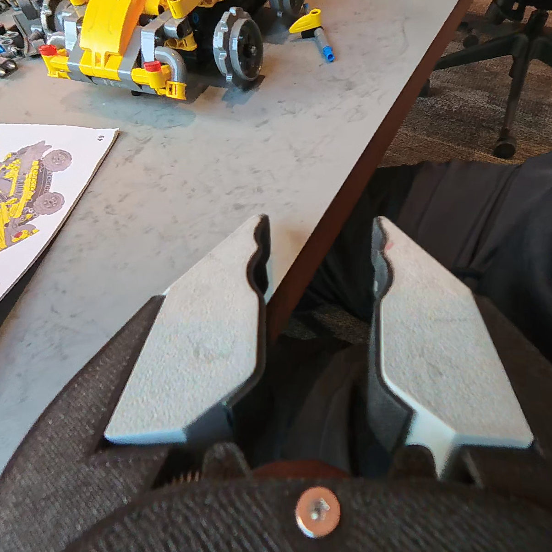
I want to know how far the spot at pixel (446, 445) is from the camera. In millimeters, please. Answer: That's 61 millimetres.
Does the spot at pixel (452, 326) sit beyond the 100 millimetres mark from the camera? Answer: Nope.
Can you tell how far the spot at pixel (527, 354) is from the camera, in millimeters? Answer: Approximately 72 millimetres.
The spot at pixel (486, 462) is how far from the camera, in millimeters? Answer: About 57 millimetres.
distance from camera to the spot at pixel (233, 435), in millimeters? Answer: Estimated at 74 millimetres.
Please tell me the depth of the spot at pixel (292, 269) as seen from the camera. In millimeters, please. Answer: Depth: 154 millimetres.
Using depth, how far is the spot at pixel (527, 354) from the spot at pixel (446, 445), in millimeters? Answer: My estimate is 29 millimetres.
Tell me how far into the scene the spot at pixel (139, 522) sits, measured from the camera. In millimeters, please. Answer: I'd estimate 53 millimetres.
